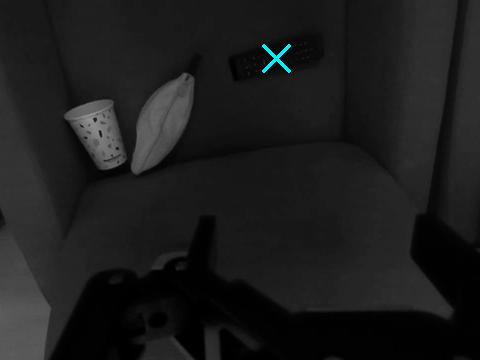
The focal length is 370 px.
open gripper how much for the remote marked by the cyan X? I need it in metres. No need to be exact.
0.04

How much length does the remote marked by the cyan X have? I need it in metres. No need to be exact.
0.18

